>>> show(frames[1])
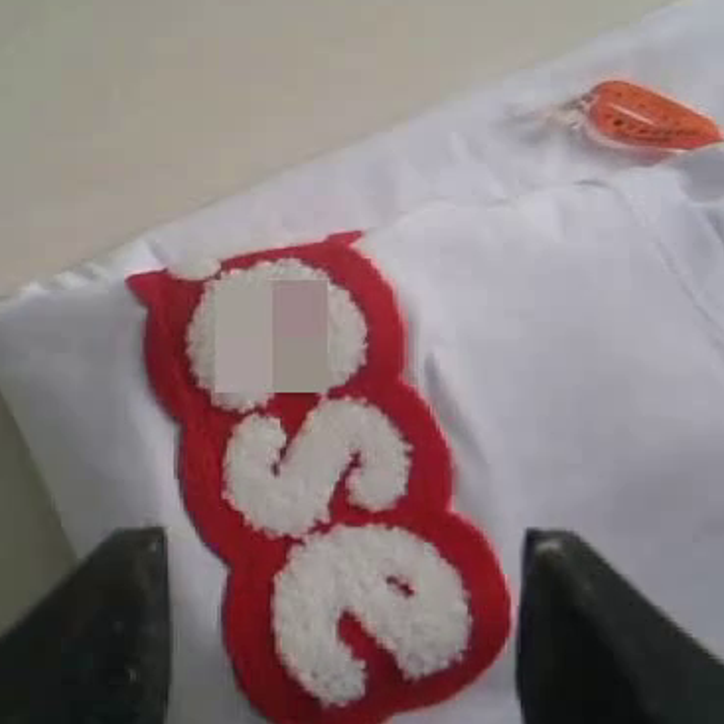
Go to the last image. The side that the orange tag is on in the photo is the right.
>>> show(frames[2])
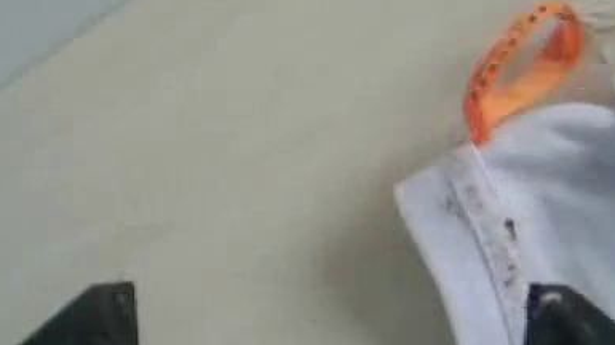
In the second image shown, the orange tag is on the right.
